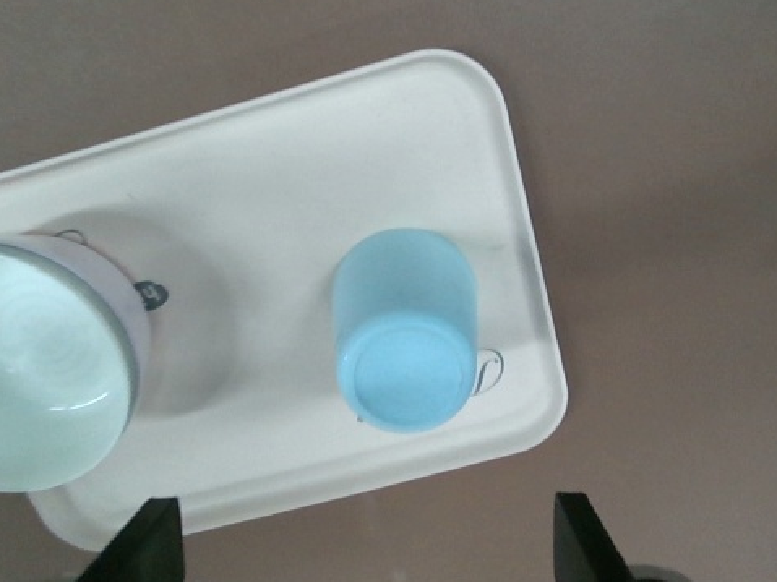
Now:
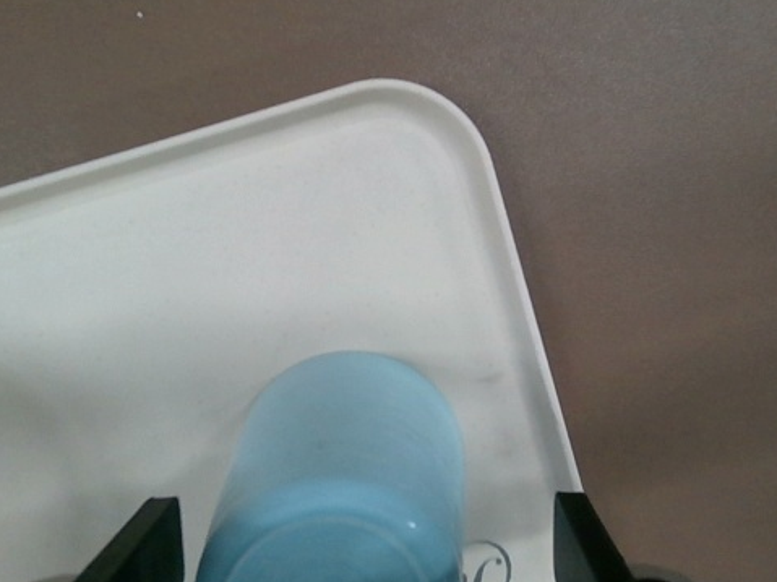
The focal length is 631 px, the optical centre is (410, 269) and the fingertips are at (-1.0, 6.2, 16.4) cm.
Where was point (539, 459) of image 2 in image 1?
[526, 300]
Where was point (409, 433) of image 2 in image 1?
[447, 283]
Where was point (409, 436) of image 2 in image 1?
[447, 285]
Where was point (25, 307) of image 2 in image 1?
[192, 196]
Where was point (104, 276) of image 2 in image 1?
[244, 177]
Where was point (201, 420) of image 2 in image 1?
[310, 271]
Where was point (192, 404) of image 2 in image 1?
[304, 260]
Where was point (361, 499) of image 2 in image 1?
[424, 320]
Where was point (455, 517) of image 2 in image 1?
[473, 331]
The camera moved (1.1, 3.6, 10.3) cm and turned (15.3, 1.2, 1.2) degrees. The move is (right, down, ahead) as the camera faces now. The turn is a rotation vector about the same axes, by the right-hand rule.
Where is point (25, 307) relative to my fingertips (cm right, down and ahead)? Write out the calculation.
Same point in image 1: (192, 196)
Lens distortion: small
Corrected for the turn = (192, 196) rotated by (-15.3, -1.2, -1.2) degrees = (176, 370)
Shift in x = 176 - 25 = 151 px
Pixels from centre = 176 - 410 = -234 px
Depth = (focal length * move right - pixels from centre * move ahead) / shift = (631 * 1.1 - (-234) * 10.3) / 151 = (694.1 - (-2410.2)) / 151 = 3104.3 / 151 = 20.6 cm
Right of the camera ~ -12.8 cm
Down from the camera ~ 1.2 cm
From the fingertips = (right, down, depth) - fingertips = (-12.8, 1.2, 20.6) - (-1.0, 6.2, 16.4) = (-11.8, -5.0, 4.2) cm
Would closing now pinch that exact spot? no
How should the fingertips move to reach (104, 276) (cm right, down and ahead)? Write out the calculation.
Same point in image 1: (244, 177)
Lens distortion: small
Corrected for the turn = (244, 177) rotated by (-15.3, -1.2, -1.2) degrees = (230, 350)
Shift in x = 230 - 104 = 126 px
Pixels from centre = 230 - 410 = -180 px
Depth = (focal length * move right - pixels from centre * move ahead) / shift = (631 * 1.1 - (-180) * 10.3) / 126 = (694.1 - (-1854)) / 126 = 2548.1 / 126 = 20.2 cm
Right of the camera = (x - centre x) * depth / focal length = (104 - 410) * 20.2 / 631 = -9.8 cm
Down from the camera = (y - centre y) * depth / focal length = (276 - 269) * 20.2 / 631 = 0.2 cm
From the fingertips = (right, down, depth) - fingertips = (-9.8, 0.2, 20.2) - (-1.0, 6.2, 16.4) = (-8.8, -6.0, 3.8) cm
Would closing now pinch that exact spot? no
